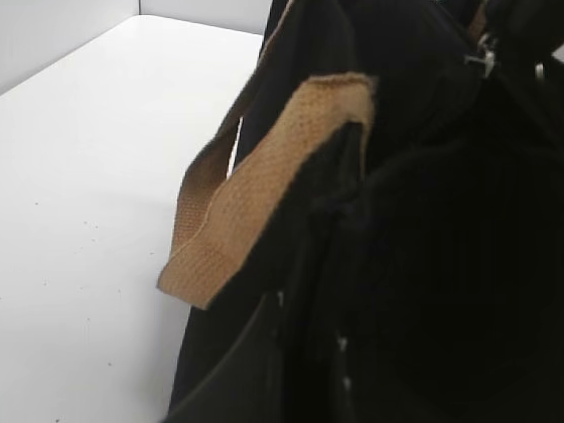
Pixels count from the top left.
For this image, is the camera closer to the spot at pixel (137, 255) or not, when compared with the spot at pixel (149, 93)? Answer in JSON. -> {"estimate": true}
In terms of depth, which comes first from the camera: the spot at pixel (26, 185) or the spot at pixel (156, 66)? Answer in JSON. -> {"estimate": "spot at pixel (26, 185)"}
The spot at pixel (176, 95) is how far from the camera in m? Answer in JSON. -> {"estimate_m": 0.519}
Find which of the spot at pixel (135, 100) and the spot at pixel (9, 227) lies farther from the camera. Answer in JSON. -> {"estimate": "spot at pixel (135, 100)"}
How far is it from the spot at pixel (26, 185) over to the spot at pixel (135, 100) in m? Answer in JSON. -> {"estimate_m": 0.164}
